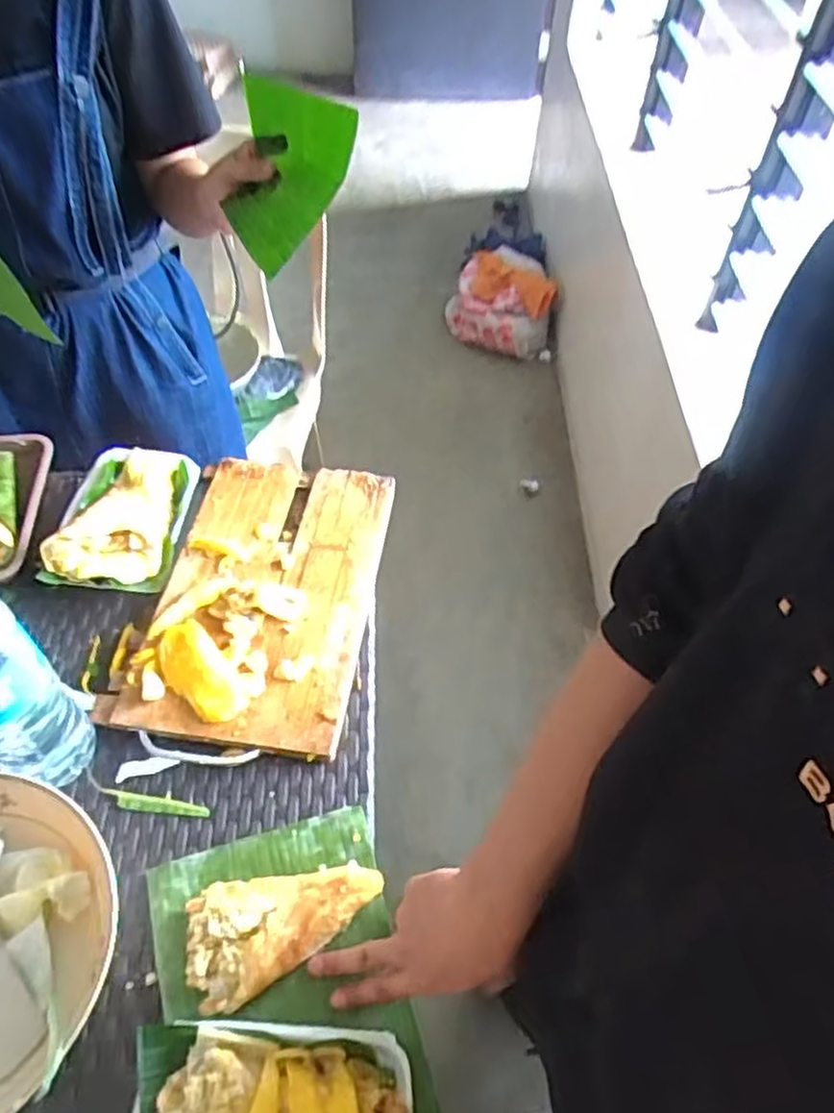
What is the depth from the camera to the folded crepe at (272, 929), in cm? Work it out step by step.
Edges: (200, 1004), (382, 875)
True size across the view ≈ 17.0 cm
Apparent size = sqrt((382 - 200)^2 + (1004 - 875)^2) = 223 px
Focal length ≈ 740 px
Depth = focal length * true size / apparent size = 740 * 17.0 / 223 = 56.4 cm
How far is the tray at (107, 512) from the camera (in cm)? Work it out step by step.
Edges: (37, 579), (199, 468)
True size across the view ≈ 21.4 cm
Apparent size = sqrt((199 - 37)^2 + (579 - 468)^2) = 196 px
Depth = focal length * true size / apparent size = 740 * 21.4 / 196 = 80.8 cm
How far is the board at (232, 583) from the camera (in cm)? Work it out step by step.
Edges: (273, 464), (219, 746)
True size across the view ≈ 29.3 cm
Apparent size = sqrt((273 - 219)^2 + (746 - 464)^2) = 287 px
Depth = focal length * true size / apparent size = 740 * 29.3 / 287 = 75.5 cm
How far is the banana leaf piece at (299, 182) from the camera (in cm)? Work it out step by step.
Edges: (302, 87), (271, 280)
True size across the view ≈ 15.2 cm
Apparent size = sqrt((302 - 271)^2 + (280 - 87)^2) = 195 px
Depth = focal length * true size / apparent size = 740 * 15.2 / 195 = 57.7 cm
